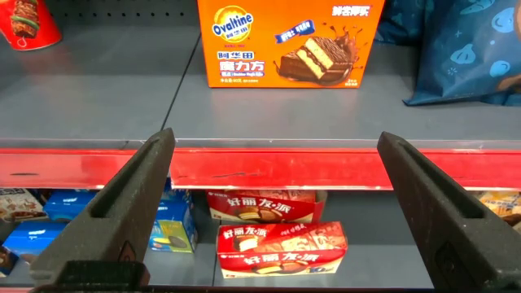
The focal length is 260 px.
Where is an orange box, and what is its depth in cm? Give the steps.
Pixel: (290, 41)
Edge pixels: (202, 44), (371, 44)
Size in the image = 371 - 202 = 169 px
True size ~ 17.4 cm
Depth = focal length * true size / size in the image = 260 * 17.4 / 169 = 26.8 cm
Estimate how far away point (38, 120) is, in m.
0.27
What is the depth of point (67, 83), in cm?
32.0
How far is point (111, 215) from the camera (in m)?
0.07
